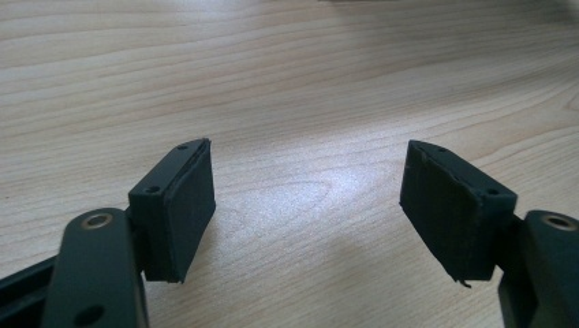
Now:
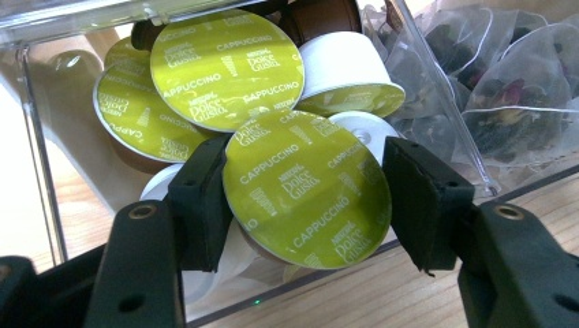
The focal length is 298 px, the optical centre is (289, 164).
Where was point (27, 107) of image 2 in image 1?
out of view
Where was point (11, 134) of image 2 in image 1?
out of view
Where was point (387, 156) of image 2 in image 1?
on the gripper
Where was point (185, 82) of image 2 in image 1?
out of view
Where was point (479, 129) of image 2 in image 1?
out of view
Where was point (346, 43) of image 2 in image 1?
out of view
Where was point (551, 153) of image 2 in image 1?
out of view
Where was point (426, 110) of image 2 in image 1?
out of view
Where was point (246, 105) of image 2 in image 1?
out of view
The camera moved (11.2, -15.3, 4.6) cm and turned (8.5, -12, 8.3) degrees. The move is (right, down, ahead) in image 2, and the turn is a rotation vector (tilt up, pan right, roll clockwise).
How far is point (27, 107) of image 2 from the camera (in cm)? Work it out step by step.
Match in image 1: out of view, so can't triangulate
Estimated depth ~ 8.5 cm
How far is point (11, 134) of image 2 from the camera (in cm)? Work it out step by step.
Match in image 1: out of view, so can't triangulate
Estimated depth ~ 24.6 cm
